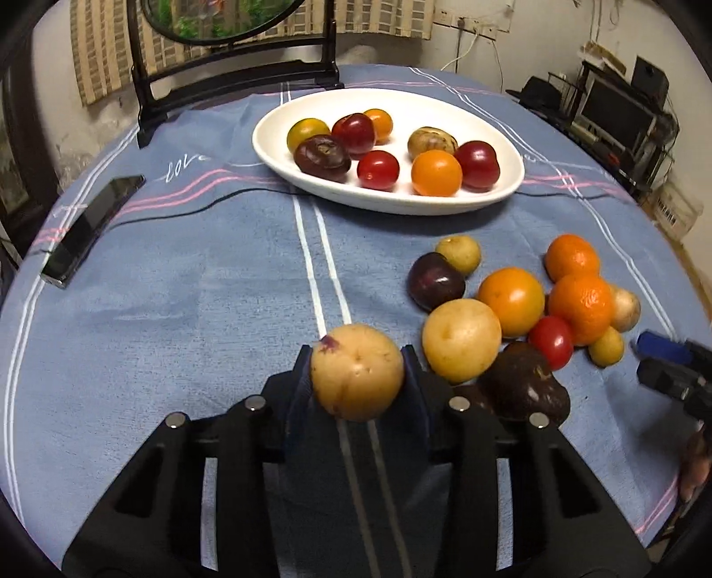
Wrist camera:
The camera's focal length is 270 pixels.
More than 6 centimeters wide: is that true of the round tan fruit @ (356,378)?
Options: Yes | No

No

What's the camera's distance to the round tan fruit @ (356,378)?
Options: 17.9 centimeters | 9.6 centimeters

9.6 centimeters

